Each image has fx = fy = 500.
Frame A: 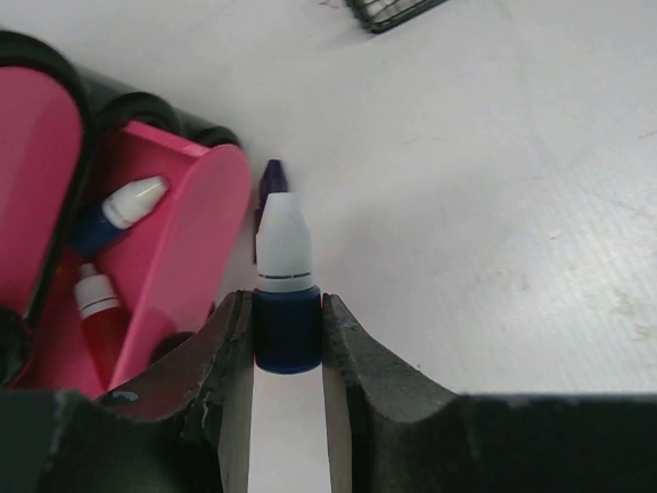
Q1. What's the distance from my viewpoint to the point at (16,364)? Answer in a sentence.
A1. The distance between the lens and the point at (16,364) is 6 inches.

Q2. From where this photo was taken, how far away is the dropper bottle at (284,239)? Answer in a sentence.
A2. Relative to the camera, the dropper bottle at (284,239) sits at a depth of 5 inches.

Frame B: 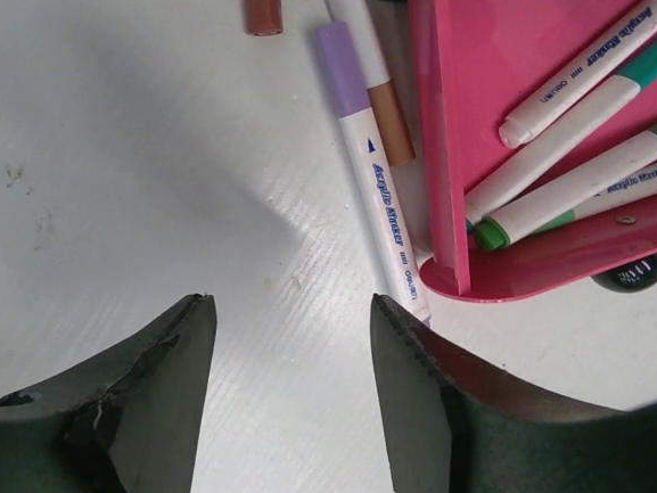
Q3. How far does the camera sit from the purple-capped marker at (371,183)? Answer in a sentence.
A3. The purple-capped marker at (371,183) lies at roughly 7 inches from the camera.

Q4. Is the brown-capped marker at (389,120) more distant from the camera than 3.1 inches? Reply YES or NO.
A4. YES.

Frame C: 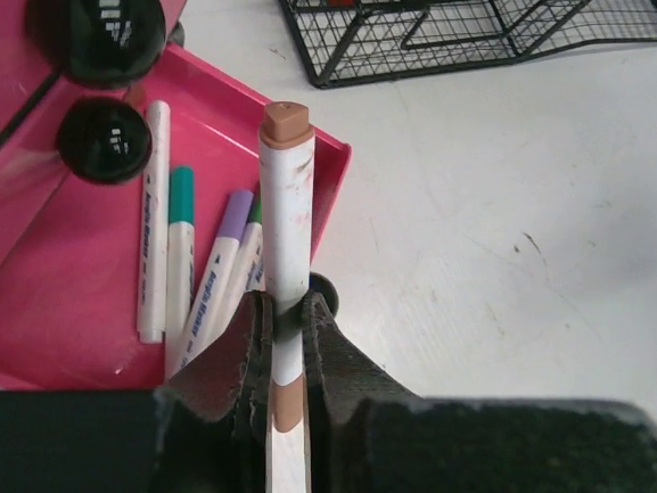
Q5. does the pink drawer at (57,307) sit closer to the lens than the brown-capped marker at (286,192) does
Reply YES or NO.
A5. NO.

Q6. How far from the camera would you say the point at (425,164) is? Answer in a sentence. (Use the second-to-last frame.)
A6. Seen from the camera, the point at (425,164) lies at a depth of 8 inches.

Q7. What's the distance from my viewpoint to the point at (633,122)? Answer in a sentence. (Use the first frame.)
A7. The camera sees the point at (633,122) at a depth of 9 inches.

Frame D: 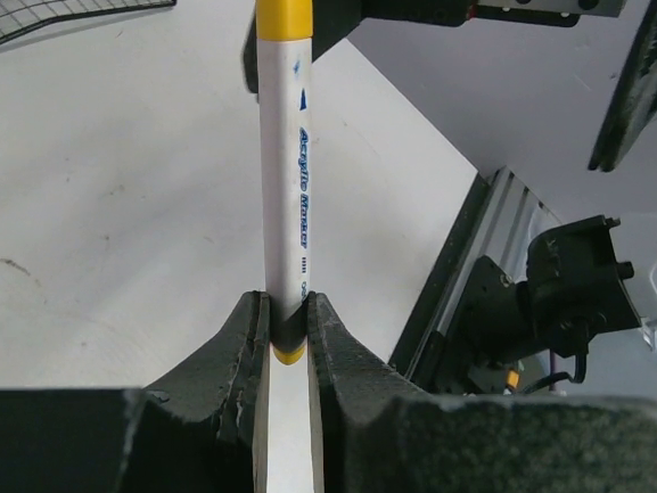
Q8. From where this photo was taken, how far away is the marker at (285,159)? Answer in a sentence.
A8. The marker at (285,159) sits 5 inches from the camera.

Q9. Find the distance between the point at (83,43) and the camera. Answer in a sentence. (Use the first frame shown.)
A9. The point at (83,43) sits 13 inches from the camera.

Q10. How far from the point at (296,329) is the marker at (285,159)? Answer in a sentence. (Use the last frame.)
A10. The vector from the marker at (285,159) to the point at (296,329) has a length of 2 inches.

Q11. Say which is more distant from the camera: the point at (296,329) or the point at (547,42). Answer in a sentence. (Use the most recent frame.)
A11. Of the pair the point at (296,329) and the point at (547,42), the one farther out is the point at (547,42).

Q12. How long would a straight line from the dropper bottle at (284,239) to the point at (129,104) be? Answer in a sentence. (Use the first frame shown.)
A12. The segment joining the dropper bottle at (284,239) and the point at (129,104) has a length of 4 inches.

